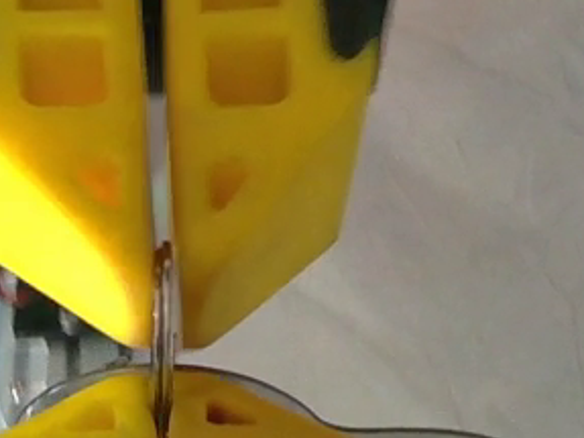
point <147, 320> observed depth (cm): 8.7
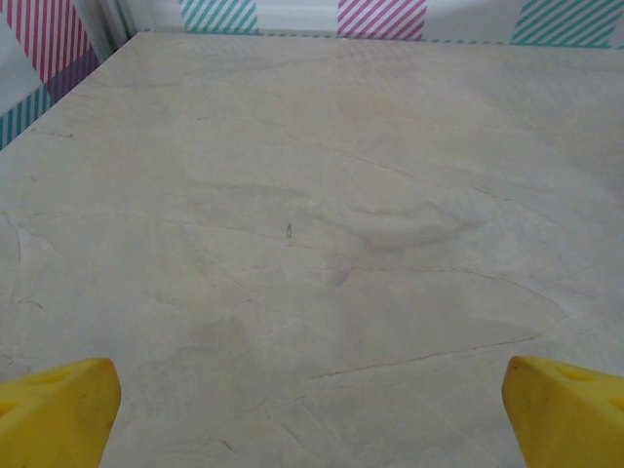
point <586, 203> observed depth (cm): 21.6
